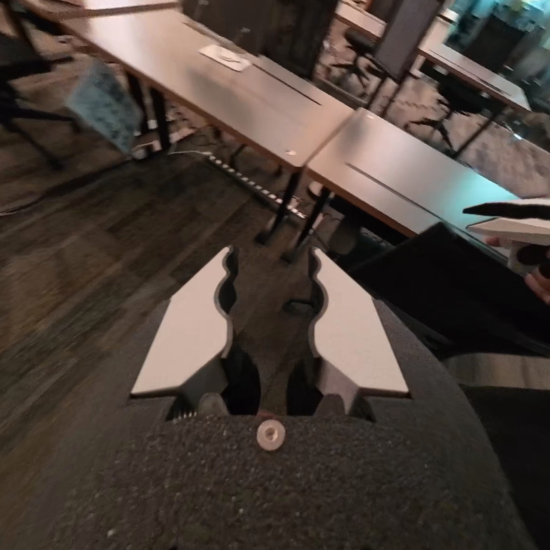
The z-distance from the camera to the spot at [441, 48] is 2.42 m.
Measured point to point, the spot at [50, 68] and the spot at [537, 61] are 6.42 m apart.
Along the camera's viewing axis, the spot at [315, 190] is 1.92 m out.
